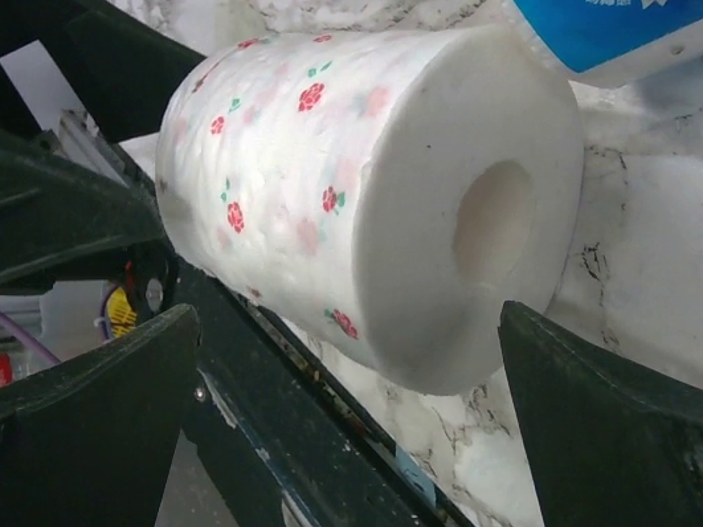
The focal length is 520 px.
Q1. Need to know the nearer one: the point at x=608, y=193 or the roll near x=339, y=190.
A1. the roll near x=339, y=190

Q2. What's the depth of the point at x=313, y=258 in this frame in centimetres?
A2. 12.9 centimeters

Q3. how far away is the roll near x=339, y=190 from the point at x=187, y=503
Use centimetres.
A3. 38.1 centimeters

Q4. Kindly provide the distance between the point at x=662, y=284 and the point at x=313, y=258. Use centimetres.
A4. 11.7 centimeters

